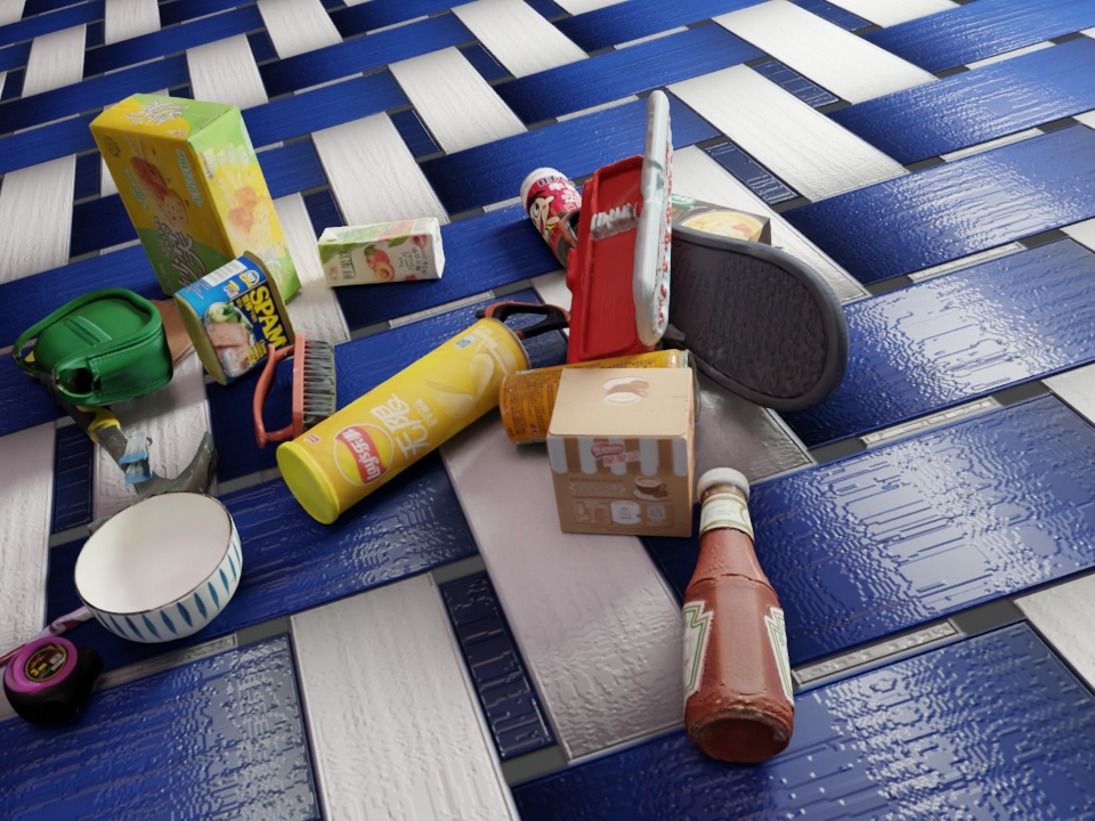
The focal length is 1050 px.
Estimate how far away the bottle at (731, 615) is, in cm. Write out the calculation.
Endpoints: (729, 468), (742, 764)
True size ≈ 18.3 cm
Apparent size = √((742 − 729)² + (764 − 468)²) = 296 px
Distance = focal length × true size ÷ apparent size = 1050 × 18.3 ÷ 296 = 64.9 cm
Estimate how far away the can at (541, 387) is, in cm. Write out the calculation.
Endpoints: (499, 399), (692, 364)
True size ≈ 15.1 cm
Apparent size = √((692 − 499)² + (399 − 364)²) = 196 px
Distance = focal length × true size ÷ apparent size = 1050 × 15.1 ÷ 196 = 80.9 cm
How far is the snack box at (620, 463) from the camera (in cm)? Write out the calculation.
Endpoints: (621, 367), (621, 535)
True size ≈ 11.9 cm
Apparent size = 535 − 367 = 168 px
Distance = focal length × true size ÷ apparent size = 1050 × 11.9 ÷ 168 = 74.4 cm
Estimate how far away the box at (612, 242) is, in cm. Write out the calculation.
Endpoints: (650, 93), (650, 351)
True size ≈ 20.6 cm
Apparent size = 351 − 93 = 258 px
Distance = focal length × true size ÷ apparent size = 1050 × 20.6 ÷ 258 = 83.8 cm
